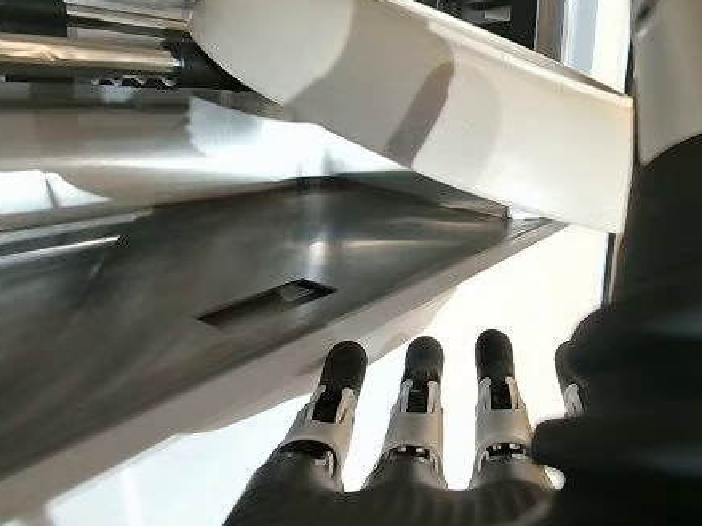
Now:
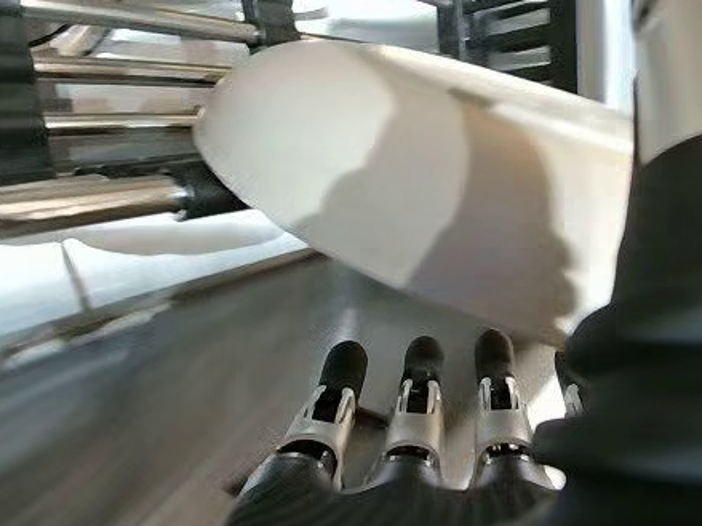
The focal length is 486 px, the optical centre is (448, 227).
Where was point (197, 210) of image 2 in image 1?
[187, 77]
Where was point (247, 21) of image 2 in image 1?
out of view
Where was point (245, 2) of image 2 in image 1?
out of view
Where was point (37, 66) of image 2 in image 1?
out of view
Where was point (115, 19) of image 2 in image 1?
out of view
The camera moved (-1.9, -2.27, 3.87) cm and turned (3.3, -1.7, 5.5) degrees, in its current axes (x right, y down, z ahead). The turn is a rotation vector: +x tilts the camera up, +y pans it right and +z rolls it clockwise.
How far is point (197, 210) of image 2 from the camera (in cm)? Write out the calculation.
Match in image 1: (187, 77)
Lens distortion: small
With the camera's turn undone = (187, 77) rotated by (-3.3, 1.7, -5.5) degrees = (197, 133)
Parallax in y = 133 - 210 = -77 px
Pixels from centre = 133 - 227 = -94 px
Depth = (focal length × move down - pixels from centre × move ahead) / parallax = (486 × (-2.27) - (-94) × 3.87) / (-77) = (-1103.22 - (-363.78)) / (-77) = -739.44 / (-77) = 9.6 cm
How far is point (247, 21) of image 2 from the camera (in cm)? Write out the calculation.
Match in image 1: out of view, so can't triangulate
Estimated depth ≈ 18.7 cm
